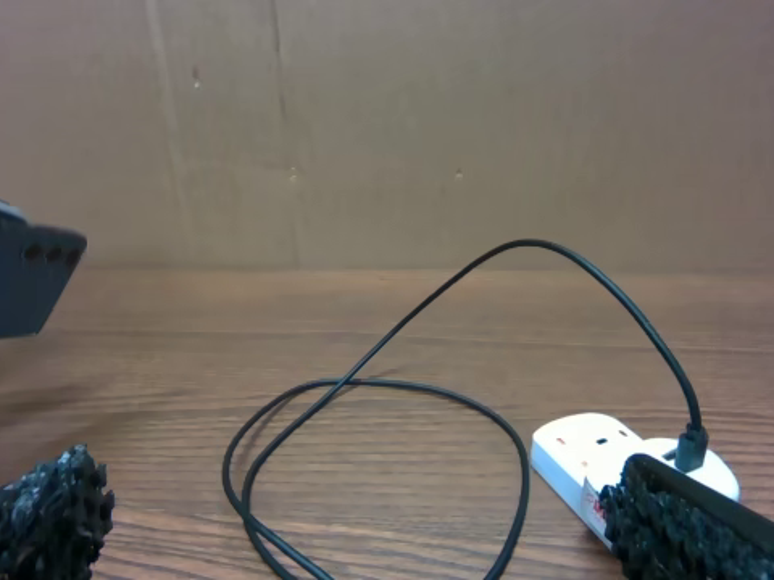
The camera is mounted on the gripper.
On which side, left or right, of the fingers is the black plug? right
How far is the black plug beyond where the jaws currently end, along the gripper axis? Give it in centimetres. 12.5 cm
